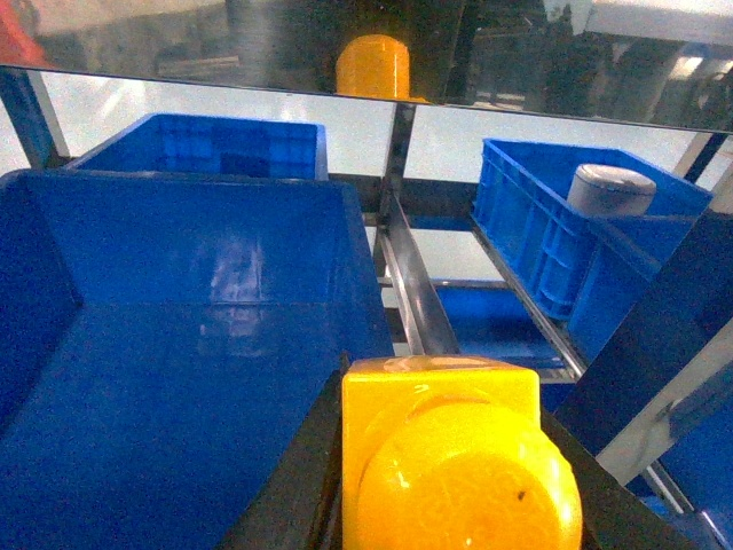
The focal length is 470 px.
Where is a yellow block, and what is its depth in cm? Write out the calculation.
Location: (447, 460)
Edge pixels: (343, 453), (560, 453)
Apparent span = 560 - 343 = 217 px
Actual span ≈ 3.0 cm
Depth = focal length · actual span / apparent span = 470 · 3.0 / 217 = 6.5 cm
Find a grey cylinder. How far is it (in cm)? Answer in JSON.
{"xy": [613, 189], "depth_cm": 82.5}
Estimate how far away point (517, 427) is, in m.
0.062
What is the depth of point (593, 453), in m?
0.243
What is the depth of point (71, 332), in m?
0.532
